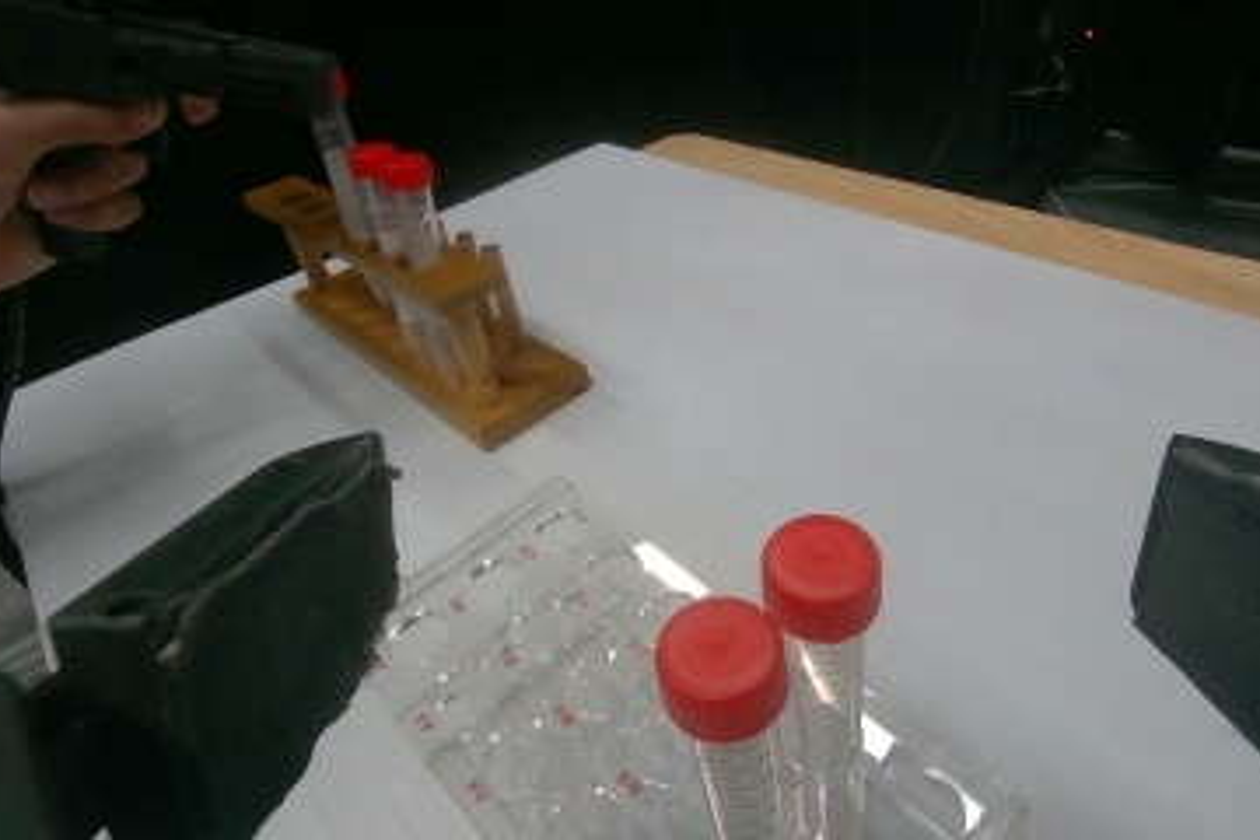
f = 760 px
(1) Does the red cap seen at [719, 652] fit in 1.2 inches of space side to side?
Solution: yep
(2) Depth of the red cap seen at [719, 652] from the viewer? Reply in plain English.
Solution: 4.7 inches from the camera.
